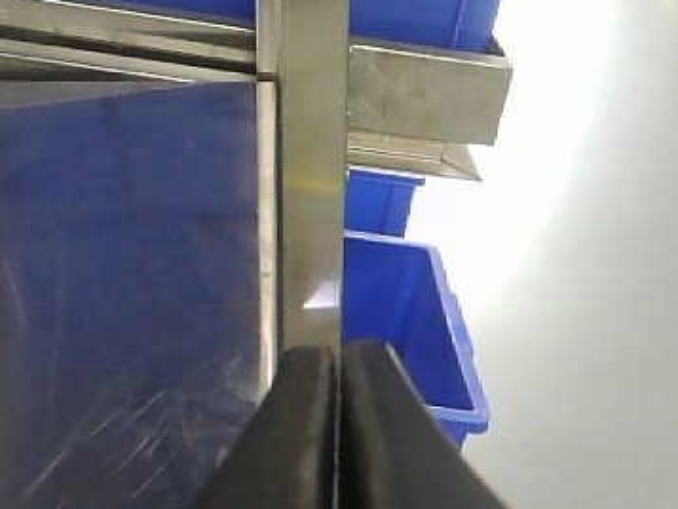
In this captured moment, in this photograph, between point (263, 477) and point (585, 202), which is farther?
point (585, 202)

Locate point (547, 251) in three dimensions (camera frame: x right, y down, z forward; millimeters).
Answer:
(453, -7, 2046)

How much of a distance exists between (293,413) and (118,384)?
11.00 inches

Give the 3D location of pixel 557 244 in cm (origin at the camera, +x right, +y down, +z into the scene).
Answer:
(47.9, -2.4, 207.0)

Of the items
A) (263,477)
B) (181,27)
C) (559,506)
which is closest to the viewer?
(263,477)

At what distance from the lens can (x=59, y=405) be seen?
1.163ft

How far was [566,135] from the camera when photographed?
2585 millimetres

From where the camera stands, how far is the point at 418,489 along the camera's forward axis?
0.084 metres

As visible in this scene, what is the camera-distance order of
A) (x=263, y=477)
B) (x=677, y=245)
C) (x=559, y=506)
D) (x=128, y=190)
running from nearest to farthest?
(x=263, y=477) → (x=128, y=190) → (x=559, y=506) → (x=677, y=245)

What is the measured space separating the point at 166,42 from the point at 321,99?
0.123 meters

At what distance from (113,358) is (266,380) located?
0.209 ft

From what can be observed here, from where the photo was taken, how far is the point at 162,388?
1.191ft

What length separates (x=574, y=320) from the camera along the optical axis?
1.827m

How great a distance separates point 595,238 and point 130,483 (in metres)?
1.889

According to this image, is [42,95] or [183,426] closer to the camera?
[183,426]

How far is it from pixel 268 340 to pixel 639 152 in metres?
2.280

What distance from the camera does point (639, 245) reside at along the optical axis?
207.6 centimetres

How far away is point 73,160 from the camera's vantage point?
1.770 ft

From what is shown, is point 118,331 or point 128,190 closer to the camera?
point 118,331

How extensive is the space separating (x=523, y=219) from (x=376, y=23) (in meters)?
1.487

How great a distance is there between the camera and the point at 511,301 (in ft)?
6.170

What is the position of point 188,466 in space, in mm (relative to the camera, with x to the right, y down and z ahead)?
(-51, 72, 330)

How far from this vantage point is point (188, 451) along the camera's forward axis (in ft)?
1.101
